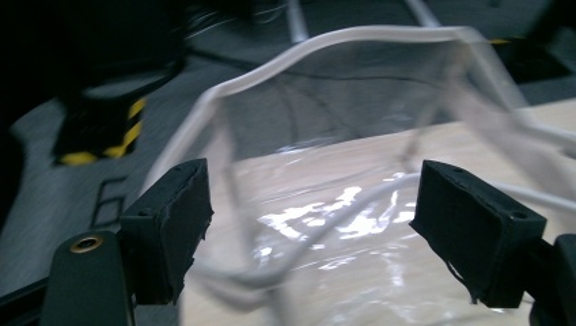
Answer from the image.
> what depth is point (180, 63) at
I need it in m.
I'd estimate 1.56 meters.
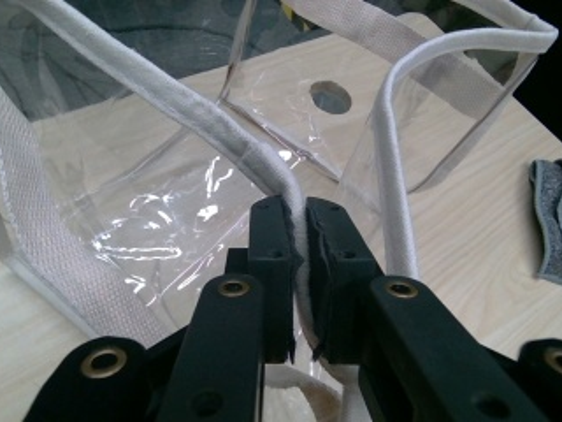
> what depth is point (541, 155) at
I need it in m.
I'd estimate 0.48 meters.
